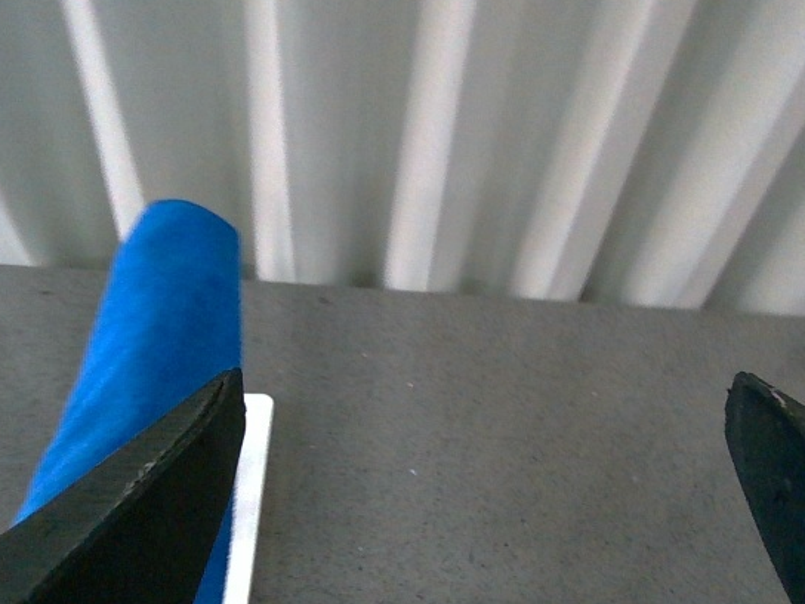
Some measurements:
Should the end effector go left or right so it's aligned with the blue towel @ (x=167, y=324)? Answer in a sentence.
I'd say left.
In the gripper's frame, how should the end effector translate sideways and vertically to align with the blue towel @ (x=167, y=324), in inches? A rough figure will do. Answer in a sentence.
You'd move 6 inches left and 5 inches down.
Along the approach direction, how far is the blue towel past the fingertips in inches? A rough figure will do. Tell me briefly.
The blue towel: 8 inches.
